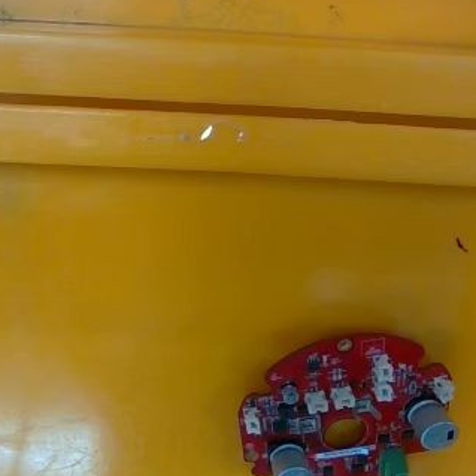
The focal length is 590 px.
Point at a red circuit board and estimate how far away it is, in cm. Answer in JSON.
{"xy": [299, 390], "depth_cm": 24.4}
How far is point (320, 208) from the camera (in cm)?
22.8
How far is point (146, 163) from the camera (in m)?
0.16
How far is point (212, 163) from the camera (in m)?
0.16
